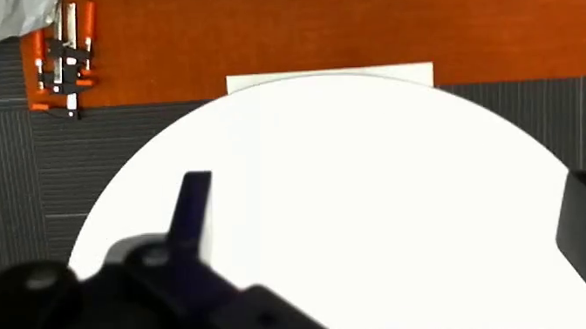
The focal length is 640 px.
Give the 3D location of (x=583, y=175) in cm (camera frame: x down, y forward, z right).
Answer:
(0.2, 15.5, 6.9)

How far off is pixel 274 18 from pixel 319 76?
2.645 feet

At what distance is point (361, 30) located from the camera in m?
1.386

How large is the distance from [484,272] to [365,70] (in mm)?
812

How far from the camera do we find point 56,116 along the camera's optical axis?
148.4 cm

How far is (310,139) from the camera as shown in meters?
0.637

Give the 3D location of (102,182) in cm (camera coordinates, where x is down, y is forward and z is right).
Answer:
(4.2, 152.3, -45.8)

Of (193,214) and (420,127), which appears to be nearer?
(193,214)

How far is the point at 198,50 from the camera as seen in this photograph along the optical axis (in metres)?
1.427

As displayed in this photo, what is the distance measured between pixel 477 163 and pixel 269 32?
0.848 meters

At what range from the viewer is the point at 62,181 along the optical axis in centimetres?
152.6

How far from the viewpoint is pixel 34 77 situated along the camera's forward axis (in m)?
1.457

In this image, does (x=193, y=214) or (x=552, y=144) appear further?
(x=552, y=144)

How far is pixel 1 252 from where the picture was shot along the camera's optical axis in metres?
1.580

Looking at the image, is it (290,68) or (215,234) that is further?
(290,68)

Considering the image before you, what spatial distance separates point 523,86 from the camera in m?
1.411

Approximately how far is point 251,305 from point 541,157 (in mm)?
595
